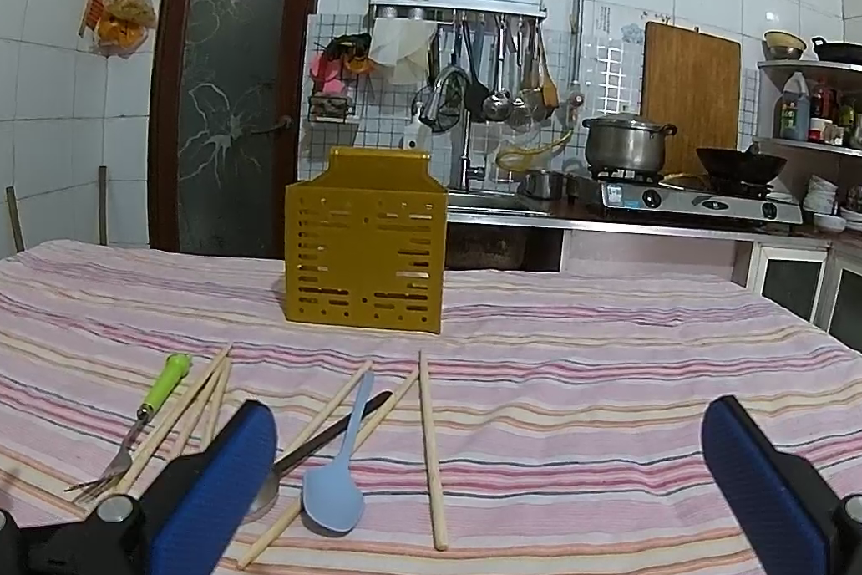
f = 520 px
Question: distance the pink striped cloth @ column 652, row 370 and the pot @ column 627, row 145
Give it in centimetres. Round it. Digits only.
Answer: 112

Question: distance the yellow slotted utensil holder @ column 364, row 249 and the green-handled fork @ column 151, row 412
Give it in centimetres. Round it. Digits only.
Answer: 24

Question: Tell me the distance from the viewpoint to the dark-handled metal spoon @ column 326, row 435. Give it in centimetres. Round it. Digits only.
Answer: 28

Question: Of the pink striped cloth @ column 652, row 370 and the pot @ column 627, row 145, which is a longer way from the camera?
Answer: pot

Question: What would you say the width of the pot @ column 627, row 145 is, in centimetres? Round it. Digits only.
Answer: 23

Question: At what distance from the camera does the green-handled fork @ column 151, row 412 appear, in centimetres? Round it. Digits only.
Answer: 27

